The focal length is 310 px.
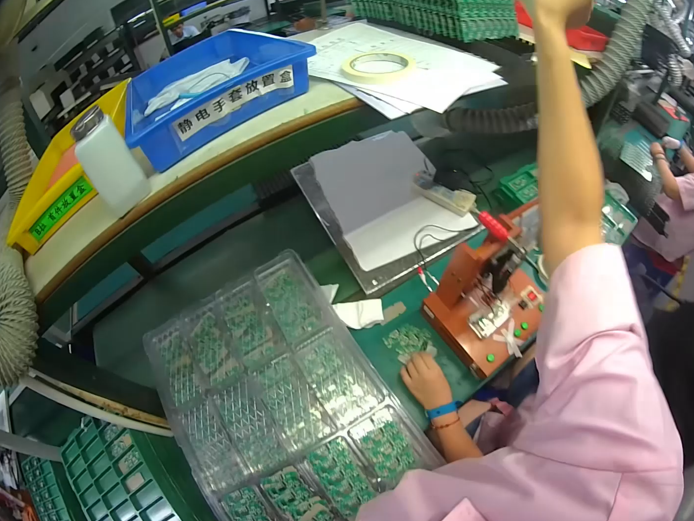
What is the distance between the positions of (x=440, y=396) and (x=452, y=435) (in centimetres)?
8.2

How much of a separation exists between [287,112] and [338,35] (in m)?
0.280

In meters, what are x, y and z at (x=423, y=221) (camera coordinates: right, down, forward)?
(0.199, -0.103, 0.780)

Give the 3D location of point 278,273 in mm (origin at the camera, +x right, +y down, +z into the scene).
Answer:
(-147, 28, 642)

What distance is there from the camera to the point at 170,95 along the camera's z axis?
1.420ft

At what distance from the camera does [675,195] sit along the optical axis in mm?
702

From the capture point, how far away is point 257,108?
329 millimetres

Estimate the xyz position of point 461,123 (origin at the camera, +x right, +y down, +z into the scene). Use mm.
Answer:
(333, -415, 803)

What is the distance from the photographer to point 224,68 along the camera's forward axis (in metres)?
0.438

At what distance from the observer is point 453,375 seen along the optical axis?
61.2 centimetres

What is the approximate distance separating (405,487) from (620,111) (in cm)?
203.5

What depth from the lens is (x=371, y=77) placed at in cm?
35.6

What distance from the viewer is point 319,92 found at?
0.356 m

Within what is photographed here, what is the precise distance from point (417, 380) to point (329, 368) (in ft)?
0.539

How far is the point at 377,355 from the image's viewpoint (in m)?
0.638

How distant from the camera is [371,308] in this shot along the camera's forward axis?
0.691 meters

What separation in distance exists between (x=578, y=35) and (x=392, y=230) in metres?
0.839
